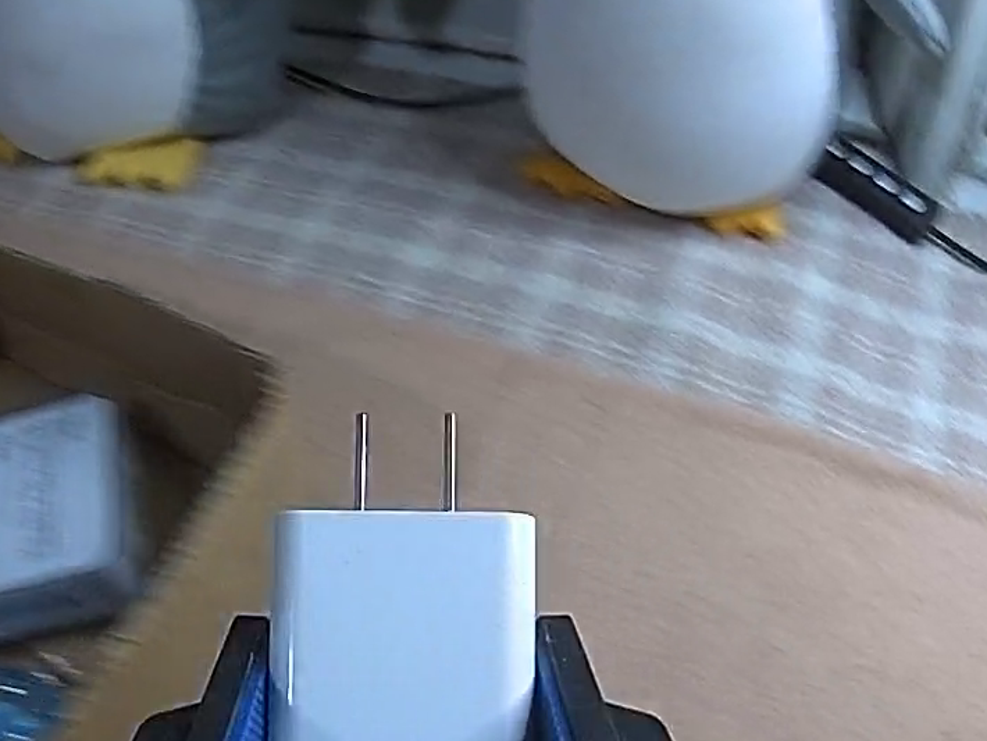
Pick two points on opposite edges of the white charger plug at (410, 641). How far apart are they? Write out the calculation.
Real size: about 3.3 cm
Opposite edges: (269, 638), (536, 644)
Apparent size = sqrt((536 - 269)^2 + (644 - 638)^2) = 267 px
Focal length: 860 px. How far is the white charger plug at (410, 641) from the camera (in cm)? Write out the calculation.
Depth = focal length * real size / apparent size = 860 * 3.3 / 267 = 10.6 cm
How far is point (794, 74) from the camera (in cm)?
25.1
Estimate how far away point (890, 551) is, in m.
0.23
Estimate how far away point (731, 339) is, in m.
0.28
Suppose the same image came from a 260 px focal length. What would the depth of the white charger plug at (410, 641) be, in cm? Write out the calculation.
Depth = focal length * real size / apparent size = 260 * 3.3 / 267 = 3.2 cm
